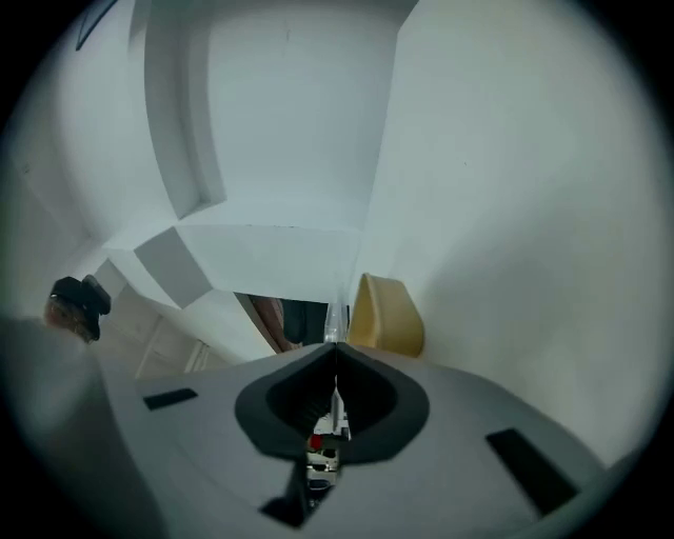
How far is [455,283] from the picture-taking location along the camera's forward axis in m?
0.100

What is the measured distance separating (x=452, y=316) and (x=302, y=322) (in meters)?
0.970

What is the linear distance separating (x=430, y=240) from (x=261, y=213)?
20.77 inches

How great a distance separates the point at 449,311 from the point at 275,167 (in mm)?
620

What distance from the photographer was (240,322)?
113.4 cm

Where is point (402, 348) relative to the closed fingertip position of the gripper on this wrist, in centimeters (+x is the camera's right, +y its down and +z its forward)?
(6.1, 1.4, 1.1)

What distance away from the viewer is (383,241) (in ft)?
0.875

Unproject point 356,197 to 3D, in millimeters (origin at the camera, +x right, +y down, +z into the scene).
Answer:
(70, -258, 557)

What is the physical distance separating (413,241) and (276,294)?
68.5 cm

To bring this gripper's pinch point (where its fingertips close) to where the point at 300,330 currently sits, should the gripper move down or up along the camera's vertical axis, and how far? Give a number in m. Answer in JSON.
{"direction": "down", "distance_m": 0.351}

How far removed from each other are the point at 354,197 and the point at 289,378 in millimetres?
590

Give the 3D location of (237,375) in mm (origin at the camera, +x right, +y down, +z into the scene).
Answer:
(-48, 52, 60)

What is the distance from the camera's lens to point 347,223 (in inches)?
19.00

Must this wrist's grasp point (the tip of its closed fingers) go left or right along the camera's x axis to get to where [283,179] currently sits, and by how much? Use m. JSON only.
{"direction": "left", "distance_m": 0.186}

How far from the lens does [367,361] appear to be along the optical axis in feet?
0.257

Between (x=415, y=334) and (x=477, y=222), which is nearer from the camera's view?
(x=477, y=222)

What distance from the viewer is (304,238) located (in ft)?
1.591

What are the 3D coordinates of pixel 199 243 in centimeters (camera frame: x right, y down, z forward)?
(-54.5, -9.4, 51.1)

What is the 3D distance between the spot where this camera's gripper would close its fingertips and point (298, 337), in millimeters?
994

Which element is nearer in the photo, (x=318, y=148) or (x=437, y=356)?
(x=437, y=356)

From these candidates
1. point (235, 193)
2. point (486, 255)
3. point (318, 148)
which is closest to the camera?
point (486, 255)

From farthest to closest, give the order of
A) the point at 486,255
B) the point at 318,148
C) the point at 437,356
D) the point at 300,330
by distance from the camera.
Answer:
the point at 300,330
the point at 318,148
the point at 437,356
the point at 486,255

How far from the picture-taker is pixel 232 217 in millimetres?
477

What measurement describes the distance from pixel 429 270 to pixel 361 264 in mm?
310

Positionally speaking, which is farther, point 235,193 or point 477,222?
point 235,193

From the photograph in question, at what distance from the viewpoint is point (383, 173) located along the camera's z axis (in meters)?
0.280

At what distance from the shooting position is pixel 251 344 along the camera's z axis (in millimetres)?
1514
